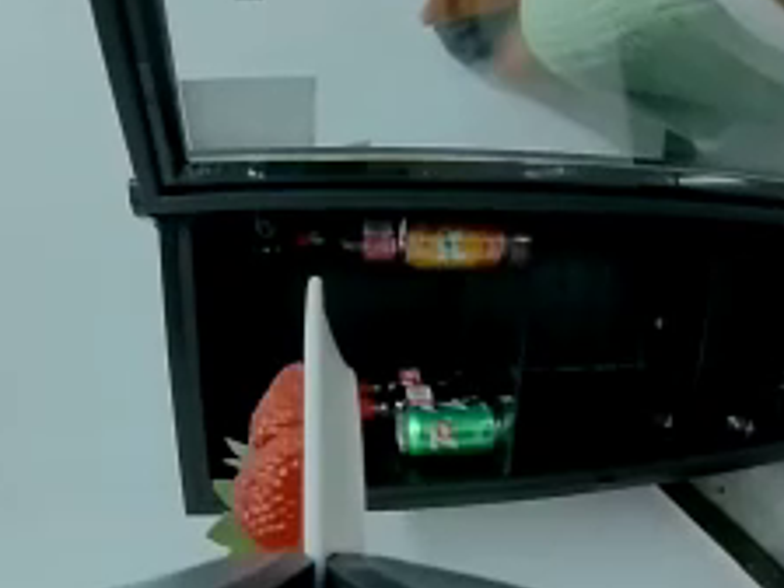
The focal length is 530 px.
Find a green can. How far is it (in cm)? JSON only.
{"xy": [460, 428], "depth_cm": 62.5}
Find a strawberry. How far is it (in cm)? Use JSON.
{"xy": [267, 491], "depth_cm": 15.1}
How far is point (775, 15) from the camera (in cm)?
35.8
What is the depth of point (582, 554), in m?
0.874
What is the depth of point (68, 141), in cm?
95.5
